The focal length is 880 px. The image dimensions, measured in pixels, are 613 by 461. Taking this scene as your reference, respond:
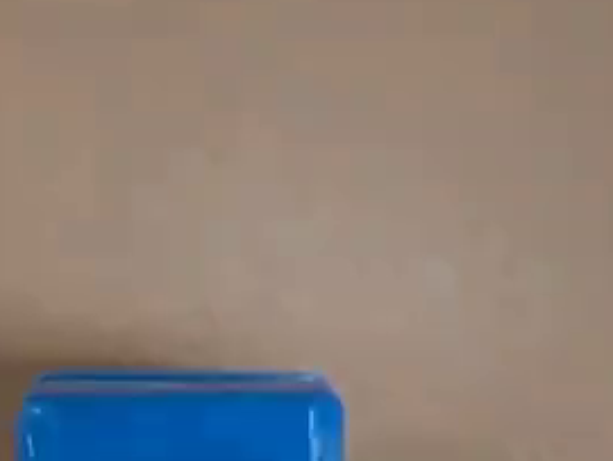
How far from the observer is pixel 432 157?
23.2 centimetres

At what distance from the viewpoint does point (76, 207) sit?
214 millimetres

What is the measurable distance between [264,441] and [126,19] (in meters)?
0.129

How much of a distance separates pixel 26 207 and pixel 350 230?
81mm

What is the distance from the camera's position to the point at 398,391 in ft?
0.729

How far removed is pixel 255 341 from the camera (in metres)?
0.218

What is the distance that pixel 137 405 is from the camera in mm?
131

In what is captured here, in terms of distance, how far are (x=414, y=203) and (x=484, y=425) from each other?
0.195 ft

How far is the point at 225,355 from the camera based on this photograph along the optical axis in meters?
0.217

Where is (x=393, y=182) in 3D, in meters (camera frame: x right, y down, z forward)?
(0.022, -0.012, 0.229)

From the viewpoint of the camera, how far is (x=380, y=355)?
0.223m

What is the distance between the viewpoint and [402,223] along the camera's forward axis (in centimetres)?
22.8

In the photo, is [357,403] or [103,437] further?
[357,403]

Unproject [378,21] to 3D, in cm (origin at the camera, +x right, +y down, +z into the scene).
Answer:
(1.8, -5.4, 23.3)

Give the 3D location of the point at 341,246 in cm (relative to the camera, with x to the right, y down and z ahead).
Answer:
(0.9, 0.4, 22.5)

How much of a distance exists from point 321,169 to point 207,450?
108 mm

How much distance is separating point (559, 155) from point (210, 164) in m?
0.093

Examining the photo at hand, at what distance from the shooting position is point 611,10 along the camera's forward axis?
24.6 cm

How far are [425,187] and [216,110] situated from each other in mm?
57
